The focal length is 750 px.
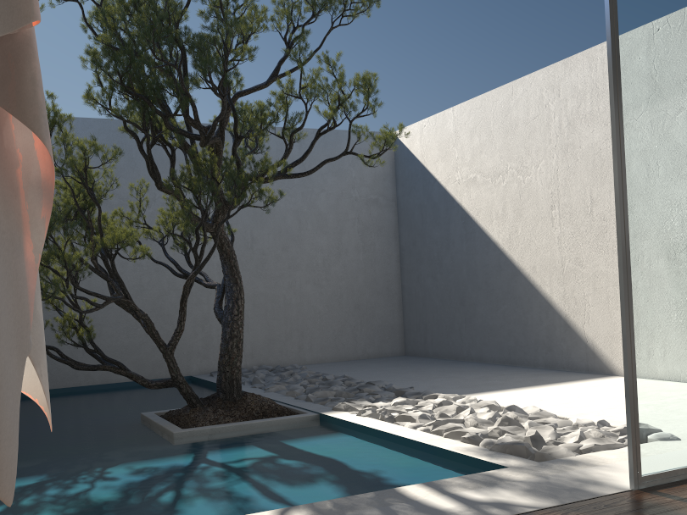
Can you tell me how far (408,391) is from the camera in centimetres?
570

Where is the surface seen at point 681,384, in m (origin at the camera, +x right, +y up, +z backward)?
(1.34, -0.51, -2.99)

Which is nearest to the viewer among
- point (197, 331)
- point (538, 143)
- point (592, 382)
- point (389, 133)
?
point (389, 133)

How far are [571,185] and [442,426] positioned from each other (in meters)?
3.30

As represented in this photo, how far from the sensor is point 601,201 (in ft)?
21.0

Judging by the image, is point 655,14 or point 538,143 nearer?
point 655,14

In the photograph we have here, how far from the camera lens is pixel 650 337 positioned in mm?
2934

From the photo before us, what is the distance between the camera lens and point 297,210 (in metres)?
8.71

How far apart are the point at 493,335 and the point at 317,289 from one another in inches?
85.1

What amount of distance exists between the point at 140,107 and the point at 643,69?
2679 millimetres

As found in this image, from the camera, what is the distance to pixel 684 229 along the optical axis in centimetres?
305

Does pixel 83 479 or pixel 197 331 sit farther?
pixel 197 331

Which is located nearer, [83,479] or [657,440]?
[657,440]

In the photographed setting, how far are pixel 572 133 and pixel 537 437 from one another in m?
3.71

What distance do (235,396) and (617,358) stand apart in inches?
127

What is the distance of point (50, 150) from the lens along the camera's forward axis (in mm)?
1196

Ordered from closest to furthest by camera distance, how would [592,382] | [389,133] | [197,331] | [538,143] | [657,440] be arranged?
[657,440], [389,133], [592,382], [538,143], [197,331]

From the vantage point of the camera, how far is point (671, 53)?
10.1 feet

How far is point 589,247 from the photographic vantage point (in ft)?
21.4

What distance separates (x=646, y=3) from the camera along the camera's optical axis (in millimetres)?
3029

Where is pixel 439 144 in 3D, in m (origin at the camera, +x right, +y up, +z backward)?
(1.07, 1.26, -8.47)

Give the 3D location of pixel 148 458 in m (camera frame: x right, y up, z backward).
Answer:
(-1.07, -1.11, -4.04)

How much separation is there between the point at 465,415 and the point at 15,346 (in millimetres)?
3665
